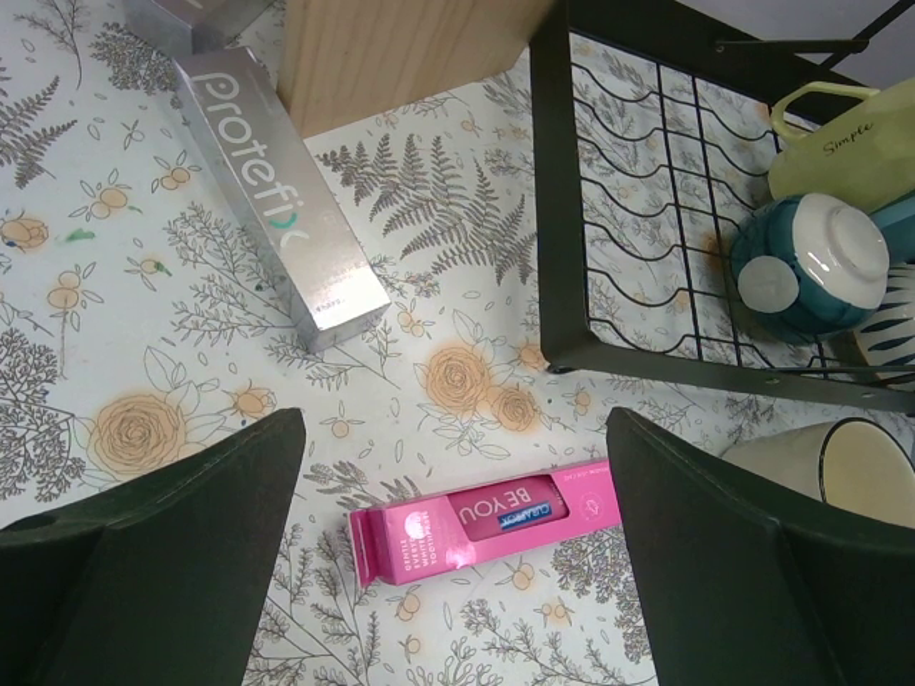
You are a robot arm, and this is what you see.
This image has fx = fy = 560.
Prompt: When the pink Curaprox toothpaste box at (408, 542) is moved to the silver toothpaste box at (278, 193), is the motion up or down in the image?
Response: Up.

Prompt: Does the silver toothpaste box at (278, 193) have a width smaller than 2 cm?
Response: Nope.

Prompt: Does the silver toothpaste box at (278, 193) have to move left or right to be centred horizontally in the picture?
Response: Right.

